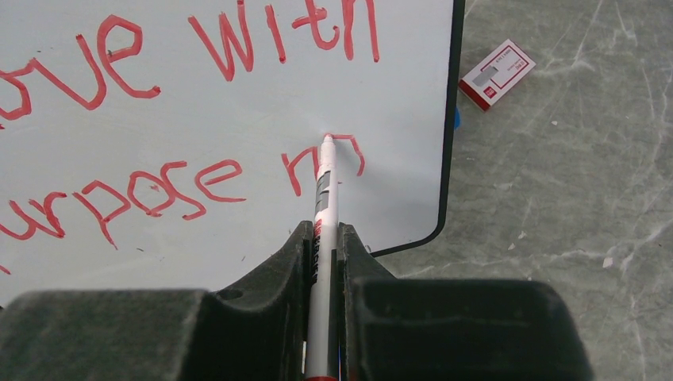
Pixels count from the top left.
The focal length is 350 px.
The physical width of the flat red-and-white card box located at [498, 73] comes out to 3.7 centimeters.
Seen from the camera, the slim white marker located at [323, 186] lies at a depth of 15.9 centimeters.
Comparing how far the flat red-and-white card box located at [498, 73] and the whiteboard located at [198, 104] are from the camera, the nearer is the whiteboard.
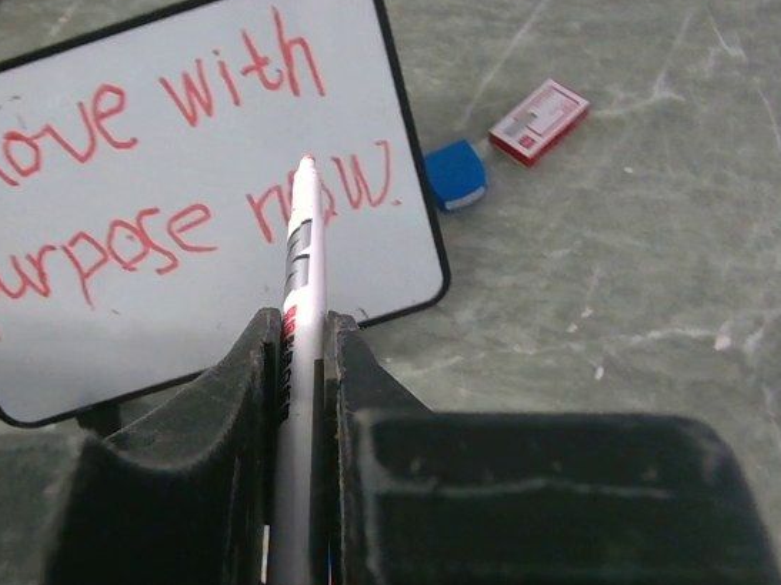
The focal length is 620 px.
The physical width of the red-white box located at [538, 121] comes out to 3.9 centimeters.
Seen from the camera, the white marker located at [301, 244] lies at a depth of 15.8 centimeters.
